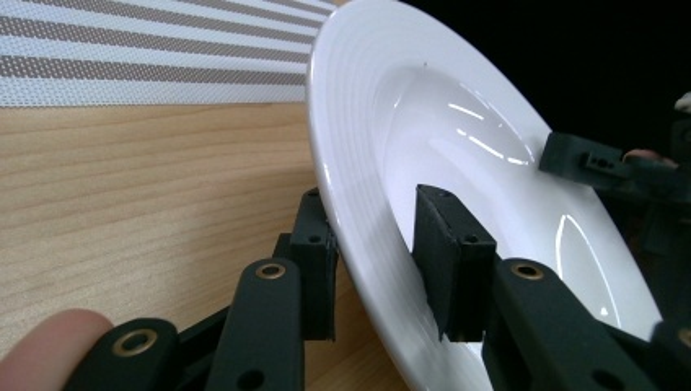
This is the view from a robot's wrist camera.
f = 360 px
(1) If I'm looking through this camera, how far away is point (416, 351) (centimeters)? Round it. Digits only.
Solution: 8
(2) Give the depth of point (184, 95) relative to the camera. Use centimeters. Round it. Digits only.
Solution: 18
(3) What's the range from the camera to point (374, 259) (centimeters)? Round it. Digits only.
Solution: 8
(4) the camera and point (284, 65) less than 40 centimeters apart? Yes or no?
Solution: Yes.
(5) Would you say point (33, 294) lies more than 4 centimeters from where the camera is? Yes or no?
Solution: Yes.
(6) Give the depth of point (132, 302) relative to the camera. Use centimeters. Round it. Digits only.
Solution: 12
